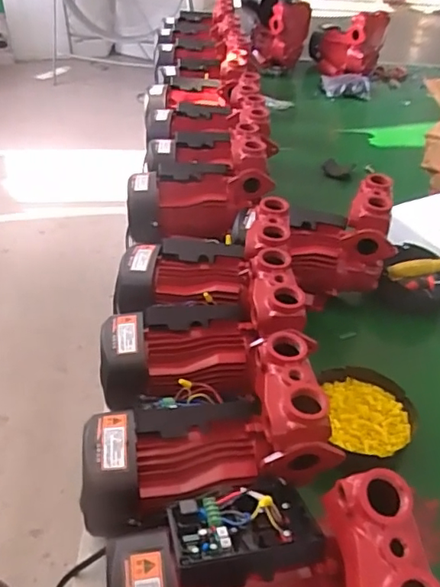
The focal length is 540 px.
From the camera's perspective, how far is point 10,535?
1299 millimetres

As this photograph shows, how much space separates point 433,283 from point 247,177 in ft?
1.145

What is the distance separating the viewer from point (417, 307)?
87.7cm

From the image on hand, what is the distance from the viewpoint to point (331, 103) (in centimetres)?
151.6

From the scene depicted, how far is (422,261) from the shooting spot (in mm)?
899

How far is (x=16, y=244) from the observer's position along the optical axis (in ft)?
7.011

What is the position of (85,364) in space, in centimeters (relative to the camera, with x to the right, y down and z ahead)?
(-42.1, 22.5, 166.7)

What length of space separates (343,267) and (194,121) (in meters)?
0.489

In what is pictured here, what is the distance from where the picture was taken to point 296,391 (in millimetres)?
498

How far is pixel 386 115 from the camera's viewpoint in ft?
5.074

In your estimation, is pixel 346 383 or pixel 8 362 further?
pixel 8 362

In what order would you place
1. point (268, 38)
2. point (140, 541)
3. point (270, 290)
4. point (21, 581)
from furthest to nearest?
point (268, 38) → point (21, 581) → point (270, 290) → point (140, 541)

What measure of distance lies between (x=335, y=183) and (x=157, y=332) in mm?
756

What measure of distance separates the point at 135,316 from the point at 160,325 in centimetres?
3.7

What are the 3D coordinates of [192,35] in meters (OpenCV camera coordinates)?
(-0.078, -0.732, 1.551)

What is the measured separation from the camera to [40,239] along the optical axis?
216.4 centimetres

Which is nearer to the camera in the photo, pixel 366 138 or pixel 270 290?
pixel 270 290

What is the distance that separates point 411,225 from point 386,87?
82.0 centimetres

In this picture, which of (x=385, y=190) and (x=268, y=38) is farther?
(x=268, y=38)

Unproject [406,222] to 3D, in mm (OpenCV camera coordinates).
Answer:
(331, -125, 960)

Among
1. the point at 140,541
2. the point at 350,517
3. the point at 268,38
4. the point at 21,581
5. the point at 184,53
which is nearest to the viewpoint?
the point at 350,517

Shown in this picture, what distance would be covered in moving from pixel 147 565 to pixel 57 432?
1.175m

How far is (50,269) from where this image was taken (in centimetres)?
201.6
